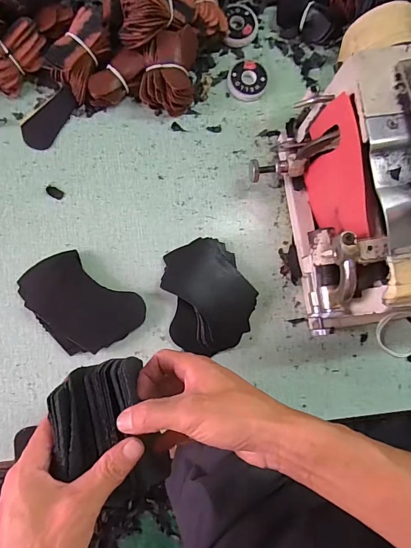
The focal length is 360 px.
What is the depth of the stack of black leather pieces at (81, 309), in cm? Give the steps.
Edge pixels: (42, 259), (118, 340)
Physical size ≈ 12.5 cm
Size in pixels = √((118 − 42)² + (340 − 259)²) = 111 px
Depth = focal length × physical size / size in pixels = 360 × 12.5 / 111 = 40.5 cm
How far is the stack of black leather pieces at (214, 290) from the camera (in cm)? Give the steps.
Edge pixels: (208, 237), (208, 357)
Physical size ≈ 13.8 cm
Size in pixels = 357 − 237 = 120 px
Depth = focal length × physical size / size in pixels = 360 × 13.8 / 120 = 41.4 cm
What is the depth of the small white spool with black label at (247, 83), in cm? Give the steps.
Edge pixels: (247, 60), (247, 101)
Physical size ≈ 5.1 cm
Size in pixels = 101 − 60 = 41 px
Depth = focal length × physical size / size in pixels = 360 × 5.1 / 41 = 44.8 cm
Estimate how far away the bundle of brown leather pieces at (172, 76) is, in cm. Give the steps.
Edge pixels: (182, 28), (174, 117)
Physical size ≈ 10.4 cm
Size in pixels = √((182 − 174)² + (117 − 28)²) = 89 px
Depth = focal length × physical size / size in pixels = 360 × 10.4 / 89 = 42.1 cm
